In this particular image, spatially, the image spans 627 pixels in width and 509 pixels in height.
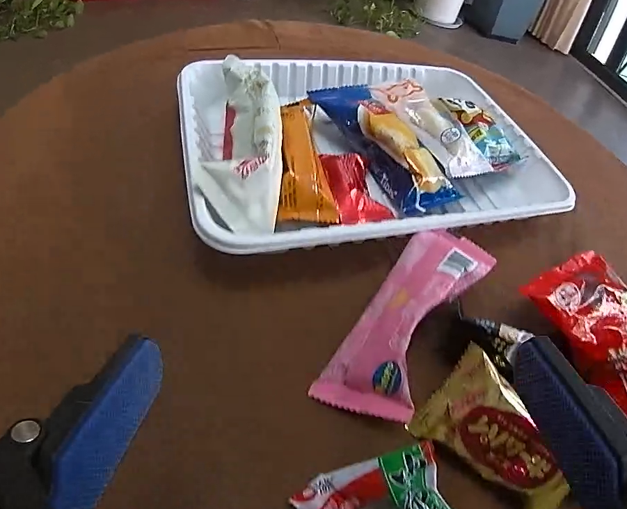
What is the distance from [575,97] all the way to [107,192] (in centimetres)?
221.8

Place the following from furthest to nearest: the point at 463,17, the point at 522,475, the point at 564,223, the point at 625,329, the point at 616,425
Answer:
1. the point at 463,17
2. the point at 564,223
3. the point at 625,329
4. the point at 522,475
5. the point at 616,425

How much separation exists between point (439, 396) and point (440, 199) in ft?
0.490

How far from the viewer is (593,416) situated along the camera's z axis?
0.225 feet

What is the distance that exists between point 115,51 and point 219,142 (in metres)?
0.216

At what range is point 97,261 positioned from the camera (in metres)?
0.238

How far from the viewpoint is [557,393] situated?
8.1 cm

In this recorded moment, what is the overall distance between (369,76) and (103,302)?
12.23 inches

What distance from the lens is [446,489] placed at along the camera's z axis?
186mm

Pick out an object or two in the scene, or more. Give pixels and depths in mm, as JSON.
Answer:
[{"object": "brown table", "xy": [37, 204], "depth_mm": 254}, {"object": "gold packet", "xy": [493, 435], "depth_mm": 180}, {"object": "white tray", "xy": [545, 183], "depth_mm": 334}]

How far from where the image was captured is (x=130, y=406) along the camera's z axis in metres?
0.091

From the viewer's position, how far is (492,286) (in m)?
0.277

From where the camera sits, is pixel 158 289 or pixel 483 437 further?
pixel 158 289

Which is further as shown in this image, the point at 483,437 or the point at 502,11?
the point at 502,11

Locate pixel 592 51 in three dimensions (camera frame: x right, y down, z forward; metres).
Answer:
(1.834, -1.301, 2.124)

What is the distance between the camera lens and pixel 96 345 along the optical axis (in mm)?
205

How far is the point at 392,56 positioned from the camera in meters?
0.475

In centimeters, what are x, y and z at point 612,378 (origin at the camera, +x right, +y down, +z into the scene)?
(17.2, 7.7, 19.7)
